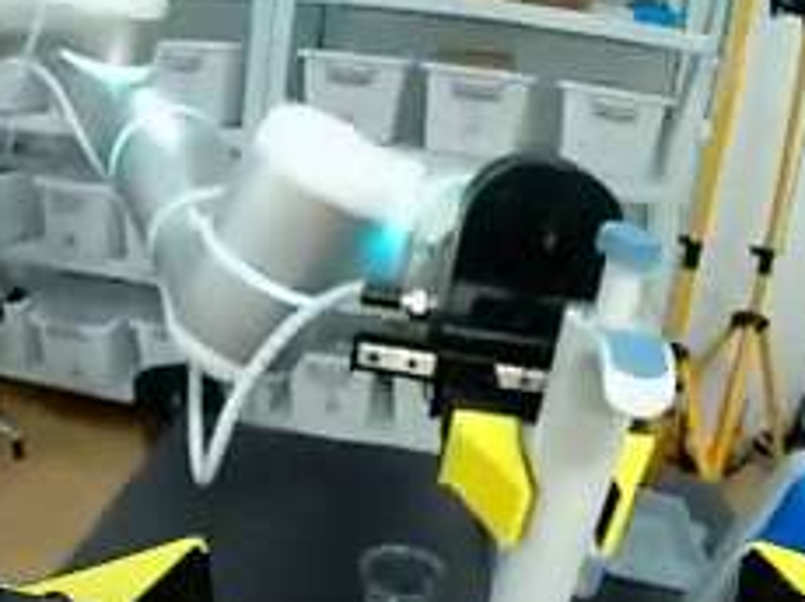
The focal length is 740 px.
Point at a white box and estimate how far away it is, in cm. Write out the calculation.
Position in the image: (351, 85)
Endpoints: (307, 79), (402, 103)
Size in the image = √((402 − 307)² + (103 − 79)²) = 98 px
Physical size ≈ 26.0 cm
Distance = focal length × physical size / size in the image = 740 × 26.0 / 98 = 196.3 cm
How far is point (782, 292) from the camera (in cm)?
250.8
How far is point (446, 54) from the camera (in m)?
2.08
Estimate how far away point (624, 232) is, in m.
0.19
